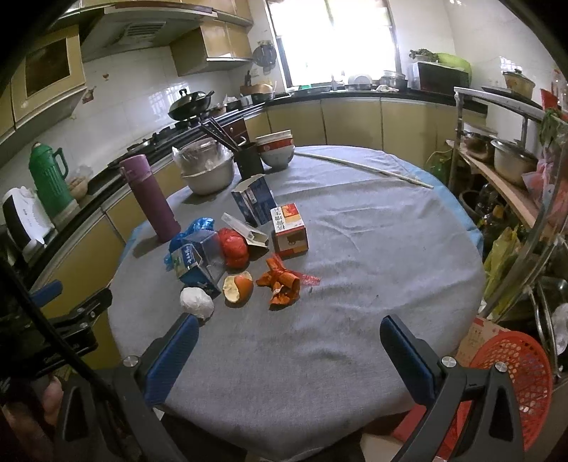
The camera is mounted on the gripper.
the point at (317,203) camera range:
46 cm
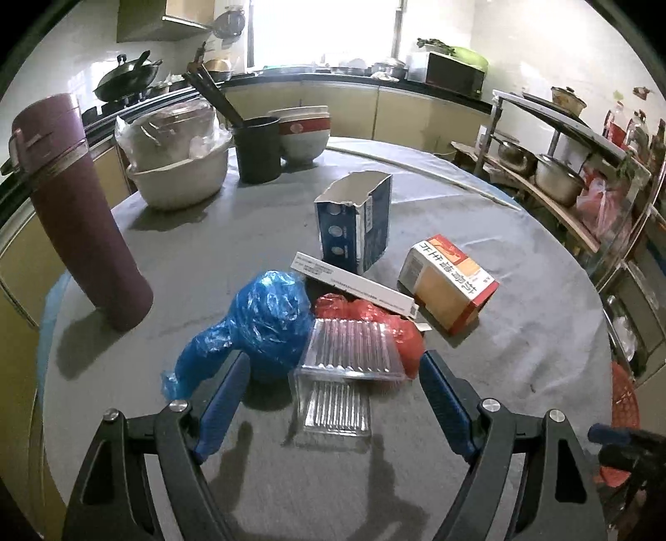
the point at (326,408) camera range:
17 cm
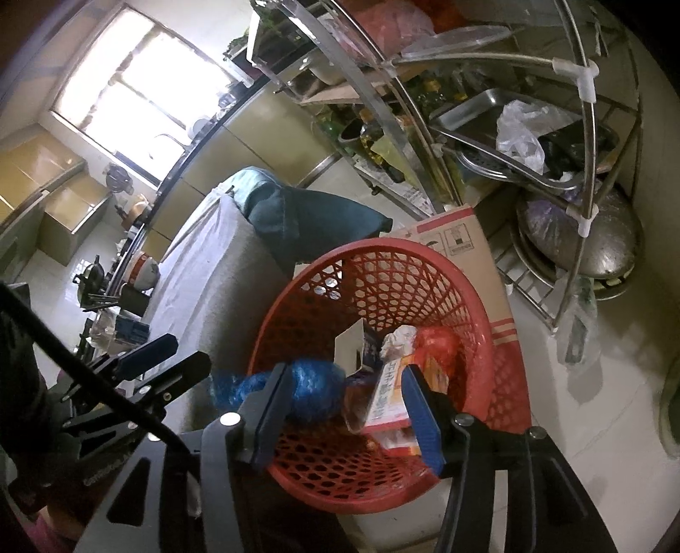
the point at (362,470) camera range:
22 cm
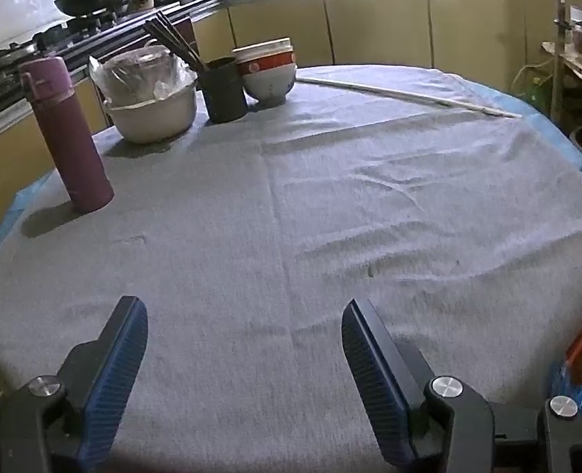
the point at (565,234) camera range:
35 cm
